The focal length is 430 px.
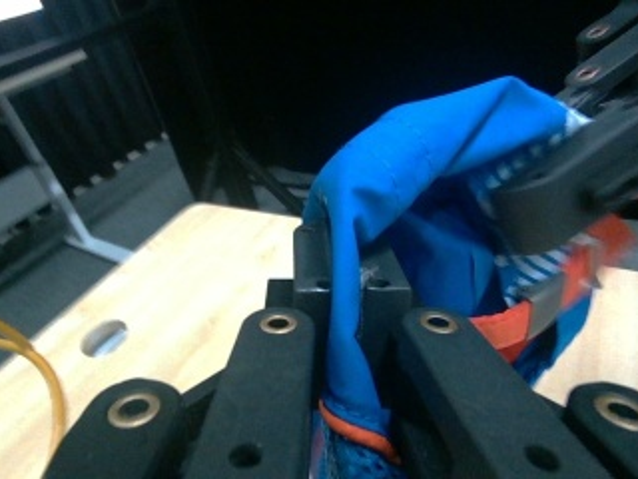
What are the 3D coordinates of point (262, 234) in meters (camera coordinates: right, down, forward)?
(-0.073, -0.006, 0.546)

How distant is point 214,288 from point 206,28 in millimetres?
1242

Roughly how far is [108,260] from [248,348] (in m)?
1.763

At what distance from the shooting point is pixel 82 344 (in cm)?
44.2

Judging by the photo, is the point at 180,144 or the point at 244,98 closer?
the point at 180,144

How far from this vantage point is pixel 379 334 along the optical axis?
0.266 feet

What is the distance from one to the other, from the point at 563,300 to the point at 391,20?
1.194 metres

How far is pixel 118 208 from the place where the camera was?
76.27 inches

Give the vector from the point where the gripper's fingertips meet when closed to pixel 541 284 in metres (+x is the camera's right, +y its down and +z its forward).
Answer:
(0.061, 0.006, 0.015)

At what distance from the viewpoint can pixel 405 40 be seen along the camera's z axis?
117.4 cm

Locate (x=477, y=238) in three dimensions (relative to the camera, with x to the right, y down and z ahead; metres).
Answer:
(0.039, 0.000, 0.109)

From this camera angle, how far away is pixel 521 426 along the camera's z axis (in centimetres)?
5.4

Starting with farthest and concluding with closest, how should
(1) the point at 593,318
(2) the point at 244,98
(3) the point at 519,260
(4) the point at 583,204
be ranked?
(2) the point at 244,98, (1) the point at 593,318, (3) the point at 519,260, (4) the point at 583,204

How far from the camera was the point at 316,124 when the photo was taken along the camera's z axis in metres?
1.508

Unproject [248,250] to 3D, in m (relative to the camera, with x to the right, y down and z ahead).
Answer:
(-0.087, 0.013, 0.525)

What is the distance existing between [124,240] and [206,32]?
2.820ft

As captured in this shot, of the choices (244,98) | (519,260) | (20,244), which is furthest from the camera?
(20,244)

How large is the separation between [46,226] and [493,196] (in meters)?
2.250

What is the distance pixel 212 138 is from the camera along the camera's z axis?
1.479 meters

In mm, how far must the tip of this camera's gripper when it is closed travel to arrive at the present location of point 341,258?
32

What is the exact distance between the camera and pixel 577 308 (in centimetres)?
14.1

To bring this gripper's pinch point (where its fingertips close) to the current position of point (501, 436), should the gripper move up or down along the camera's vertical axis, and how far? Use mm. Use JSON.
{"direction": "down", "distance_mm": 17}

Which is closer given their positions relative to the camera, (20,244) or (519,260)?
(519,260)

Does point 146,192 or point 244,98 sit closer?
point 244,98

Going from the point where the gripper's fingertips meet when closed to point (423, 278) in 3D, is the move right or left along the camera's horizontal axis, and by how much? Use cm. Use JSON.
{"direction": "right", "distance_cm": 2.3}

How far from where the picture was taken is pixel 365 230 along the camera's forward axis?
86 millimetres

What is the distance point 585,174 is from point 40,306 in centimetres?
175.9
